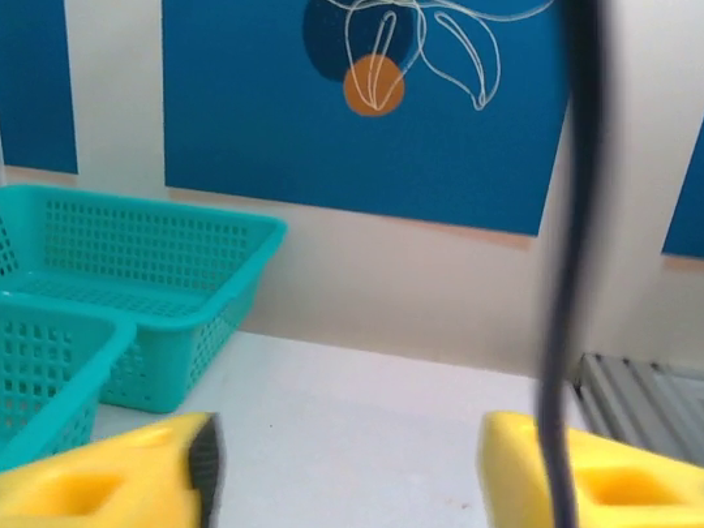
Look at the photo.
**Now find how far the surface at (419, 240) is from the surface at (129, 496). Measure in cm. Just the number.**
50.7

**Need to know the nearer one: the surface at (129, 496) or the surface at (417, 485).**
surface at (129, 496)

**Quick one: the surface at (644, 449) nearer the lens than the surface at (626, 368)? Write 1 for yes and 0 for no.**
1

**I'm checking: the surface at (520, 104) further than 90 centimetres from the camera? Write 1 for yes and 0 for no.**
0

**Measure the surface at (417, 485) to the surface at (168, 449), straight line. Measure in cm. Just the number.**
33.0

